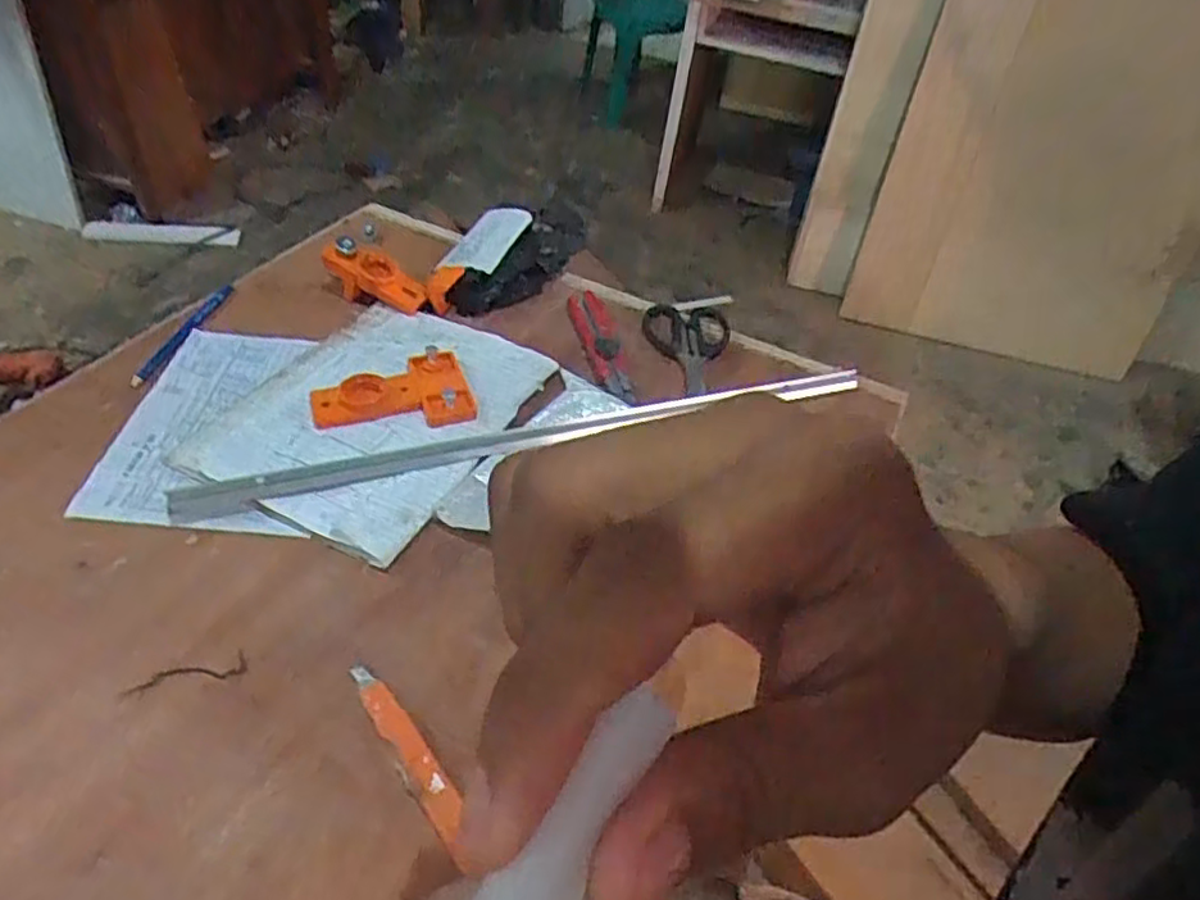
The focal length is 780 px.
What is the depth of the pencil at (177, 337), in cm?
65.0
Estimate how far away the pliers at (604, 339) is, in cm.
68.6
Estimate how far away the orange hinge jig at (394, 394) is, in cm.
60.3
